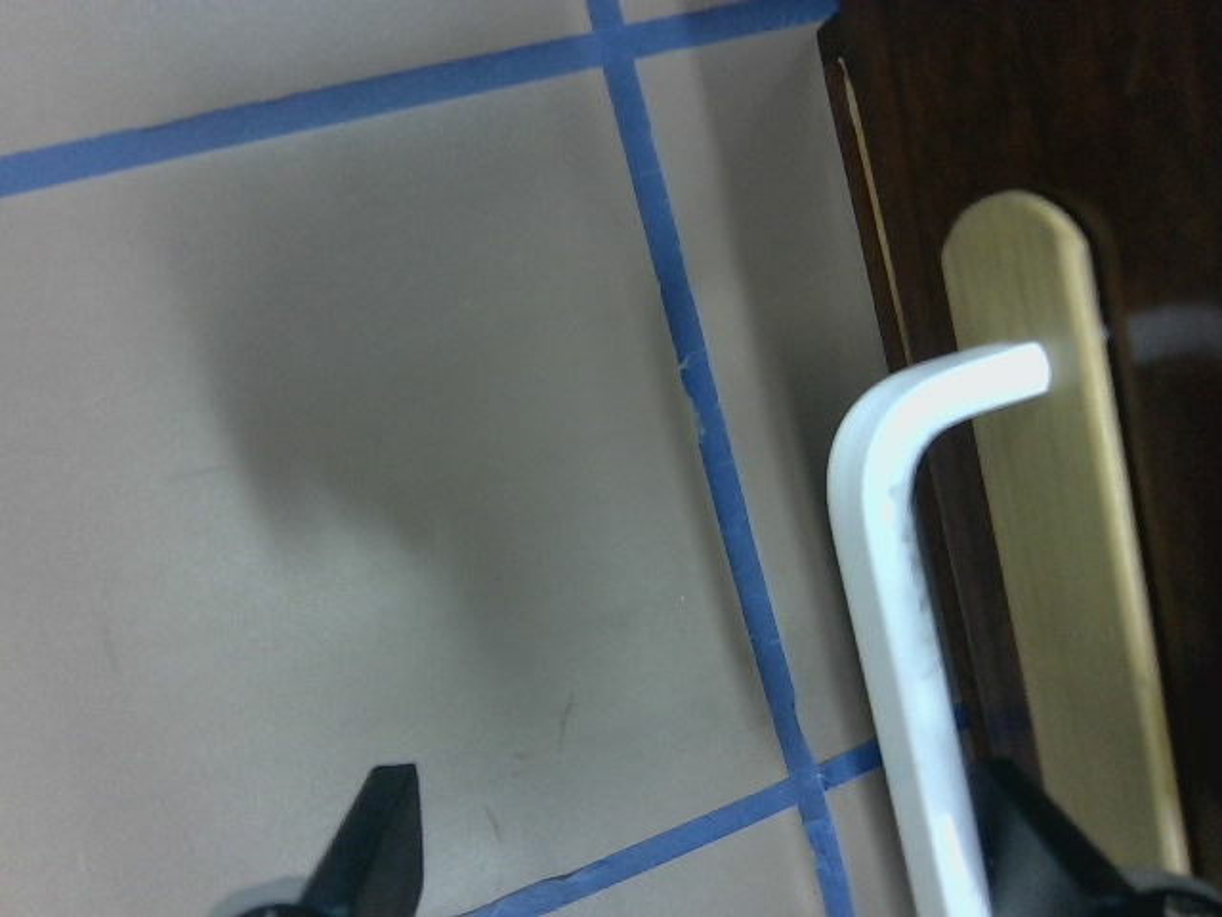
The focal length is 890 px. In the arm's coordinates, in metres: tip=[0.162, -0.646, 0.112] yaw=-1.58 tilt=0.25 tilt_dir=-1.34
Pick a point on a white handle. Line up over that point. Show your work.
White handle: pixel (900, 629)
Spot straight below the gripper: (568, 631)
Gap right in the image ≈ 0.054 m
Gap up in the image ≈ 0.019 m
Image right, in the arm's axes = (cos(yaw), sin(yaw)) = (cos(-1.58), sin(-1.58)) = (-0.009, -1.000)
Image up, in the arm's axes = (-sin(yaw), cos(yaw)) = (1.000, -0.009)
Move = gap right × image right + gap up × image up = 0.054 × (-0.009, -1.000) + 0.019 × (1.000, -0.009) = (0.019, -0.054) m
Goal = tip + move = (0.162, -0.646) + (0.019, -0.054) = (0.181, -0.700) m
Distance to move = √(0.019² + (-0.054)²) = 0.057 m
Already lined up (within 0.02 m)? 0.057 ≥ 0.02, so no
